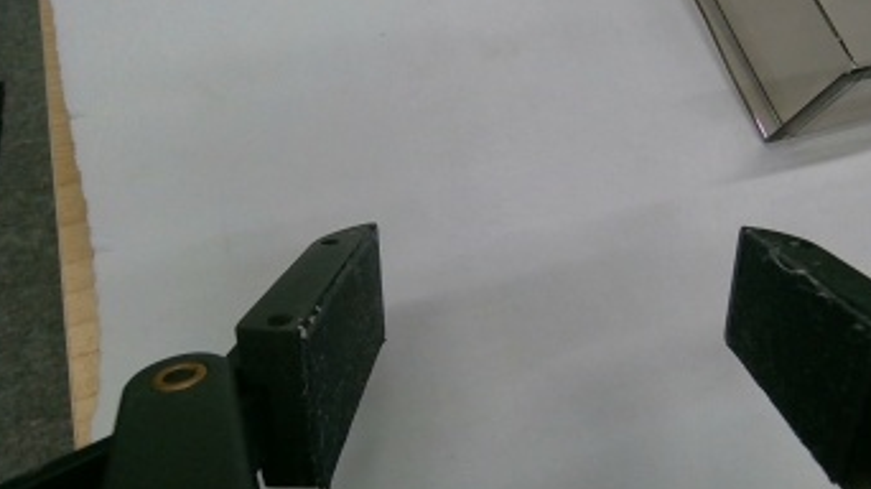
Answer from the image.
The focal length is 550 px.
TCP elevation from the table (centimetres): 1.7
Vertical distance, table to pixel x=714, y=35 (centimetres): 0.0
